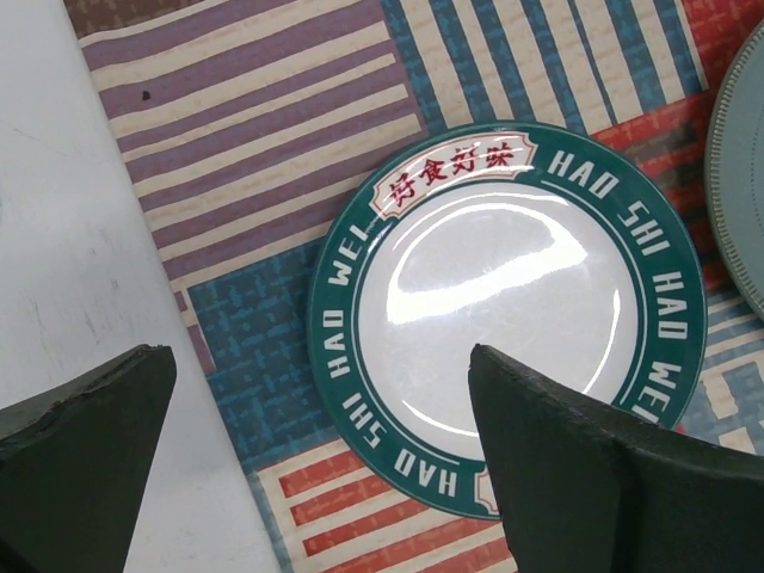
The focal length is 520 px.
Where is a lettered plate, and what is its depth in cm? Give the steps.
Pixel: (510, 241)
Endpoints: (324, 399), (677, 216)
Size in the image = √((677 − 324)² + (399 − 216)²) = 398 px
True size ≈ 19.9 cm
Depth = focal length × true size ÷ size in the image = 520 × 19.9 ÷ 398 = 26.0 cm
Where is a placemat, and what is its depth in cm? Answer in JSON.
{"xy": [267, 94], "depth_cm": 27.8}
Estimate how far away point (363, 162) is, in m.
0.278
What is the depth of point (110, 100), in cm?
27.5
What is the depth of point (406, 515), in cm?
28.1
